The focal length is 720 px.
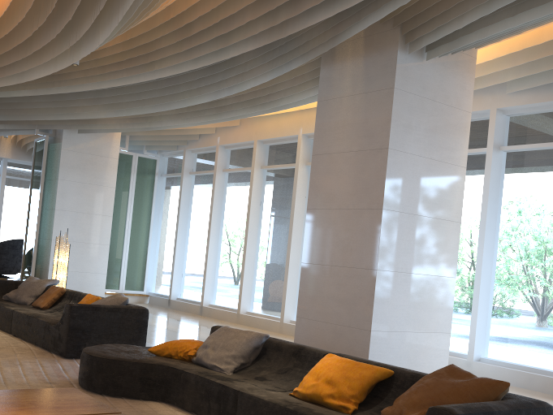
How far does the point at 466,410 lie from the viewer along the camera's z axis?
3497 mm

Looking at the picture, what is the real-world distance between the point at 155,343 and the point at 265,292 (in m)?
4.07

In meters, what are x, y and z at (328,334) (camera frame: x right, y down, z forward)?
(0.56, 1.38, 7.74)

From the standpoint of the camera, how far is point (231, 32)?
816 centimetres

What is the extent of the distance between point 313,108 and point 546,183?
4.76 m

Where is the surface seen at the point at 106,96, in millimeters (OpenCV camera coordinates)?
(-2866, -1872, 12509)

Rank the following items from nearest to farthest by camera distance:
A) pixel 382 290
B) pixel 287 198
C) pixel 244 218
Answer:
pixel 382 290 → pixel 287 198 → pixel 244 218

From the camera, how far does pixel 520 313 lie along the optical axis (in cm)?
887

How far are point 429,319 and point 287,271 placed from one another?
4.99 meters

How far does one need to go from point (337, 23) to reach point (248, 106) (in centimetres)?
405

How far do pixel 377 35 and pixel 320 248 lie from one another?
7.81ft

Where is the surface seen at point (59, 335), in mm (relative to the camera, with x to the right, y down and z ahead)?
(-2284, 1358, 7654)

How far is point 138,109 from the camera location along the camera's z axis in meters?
12.5

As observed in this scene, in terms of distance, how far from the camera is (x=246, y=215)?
1418cm

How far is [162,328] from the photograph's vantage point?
37.8 feet

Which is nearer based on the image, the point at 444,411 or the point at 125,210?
the point at 444,411

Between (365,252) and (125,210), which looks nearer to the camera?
(365,252)

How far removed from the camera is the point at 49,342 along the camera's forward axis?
7.86 m

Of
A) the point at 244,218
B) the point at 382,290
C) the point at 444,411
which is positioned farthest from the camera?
the point at 244,218

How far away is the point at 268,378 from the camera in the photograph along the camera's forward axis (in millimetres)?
5504

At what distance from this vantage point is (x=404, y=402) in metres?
4.22

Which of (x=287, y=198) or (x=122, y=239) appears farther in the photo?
(x=122, y=239)

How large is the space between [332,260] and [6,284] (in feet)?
17.5
